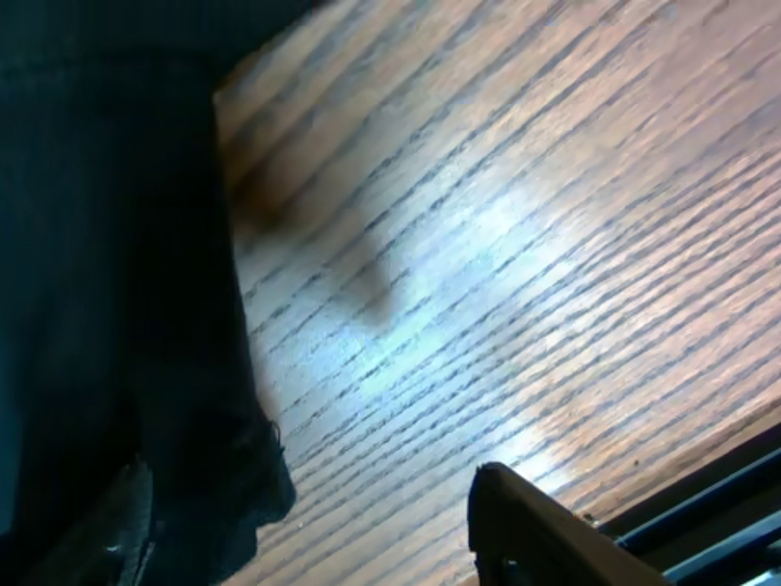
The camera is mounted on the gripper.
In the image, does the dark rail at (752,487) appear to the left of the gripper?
no
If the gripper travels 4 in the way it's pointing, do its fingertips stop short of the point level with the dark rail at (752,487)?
no
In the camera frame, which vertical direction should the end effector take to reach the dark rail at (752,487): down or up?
down
